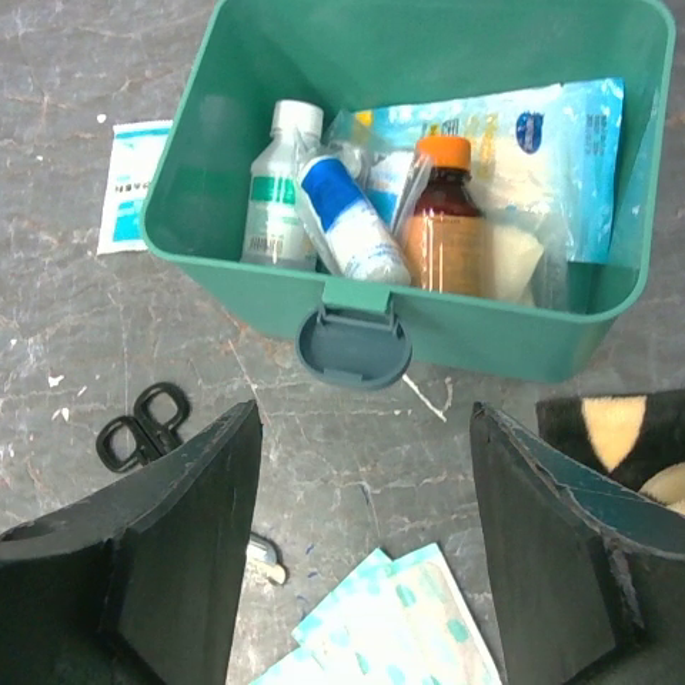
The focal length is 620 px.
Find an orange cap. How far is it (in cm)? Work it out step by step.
Pixel: (447, 149)
Edge pixels: (416, 147), (470, 154)
Span in pixels = √((470 - 416)² + (154 - 147)²) = 54 px
Actual span ≈ 2.7 cm
Distance = focal length × actual span / span in pixels = 620 × 2.7 / 54 = 31.0 cm
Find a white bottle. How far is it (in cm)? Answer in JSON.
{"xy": [278, 246], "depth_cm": 34.6}
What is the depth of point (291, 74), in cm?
36.2
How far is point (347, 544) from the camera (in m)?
0.340
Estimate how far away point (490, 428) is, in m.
0.127
